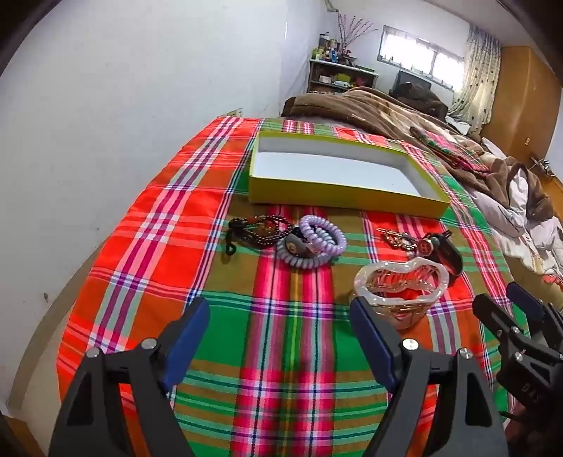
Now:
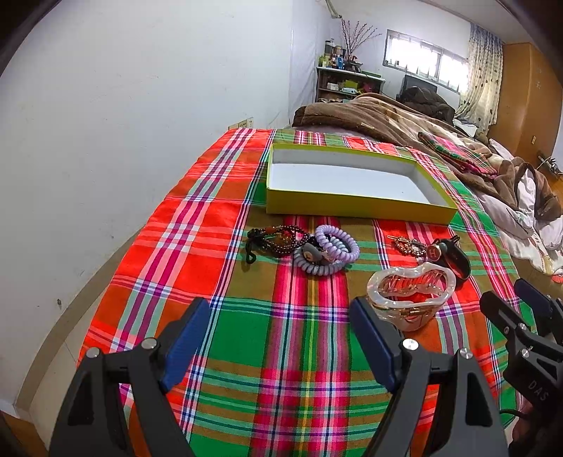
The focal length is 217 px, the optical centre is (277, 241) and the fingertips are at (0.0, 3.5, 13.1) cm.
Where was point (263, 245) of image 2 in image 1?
[245, 236]
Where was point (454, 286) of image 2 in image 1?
[446, 283]
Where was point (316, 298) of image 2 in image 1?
[300, 292]
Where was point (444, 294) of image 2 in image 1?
[436, 291]
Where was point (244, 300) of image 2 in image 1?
[223, 294]
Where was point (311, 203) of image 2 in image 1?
[296, 192]
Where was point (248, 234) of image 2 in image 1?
[229, 224]
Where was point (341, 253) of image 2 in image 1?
[327, 245]
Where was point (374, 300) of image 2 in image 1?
[364, 296]
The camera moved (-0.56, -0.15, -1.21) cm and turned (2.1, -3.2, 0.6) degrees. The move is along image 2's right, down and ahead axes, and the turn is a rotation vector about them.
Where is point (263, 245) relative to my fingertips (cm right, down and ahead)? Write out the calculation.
In image 1: (245, 236)
Lens distortion: small
With the camera's turn undone = (245, 236) rotated by (-2.1, 3.2, -0.6) degrees = (257, 244)
Disparity in x = 257 - 263 = -6 px, too small to triangulate
Depth by eye ~ 21.9 cm
Right of the camera = (x - centre x) * depth / focal length = (263 - 277) * 21.9 / 217 = -1.4 cm
Down from the camera = (y - centre y) * depth / focal length = (245 - 241) * 21.9 / 217 = 0.4 cm
Offset = (right, down, depth) - fingertips = (-1.4, 0.4, 21.9) - (0.0, 3.5, 13.1) = (-1.4, -3.1, 8.8) cm
Would closing now pinch that exact spot? no
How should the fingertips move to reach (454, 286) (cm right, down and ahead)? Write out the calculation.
In image 1: (446, 283)
Lens distortion: too large to triangulate
Depth by eye ~ 14.5 cm
Right of the camera ~ 16.0 cm
Down from the camera ~ 4.1 cm
Offset = (right, down, depth) - fingertips = (16.0, 4.1, 14.5) - (0.0, 3.5, 13.1) = (16.0, 0.6, 1.4) cm
Would closing now pinch that exact spot? no
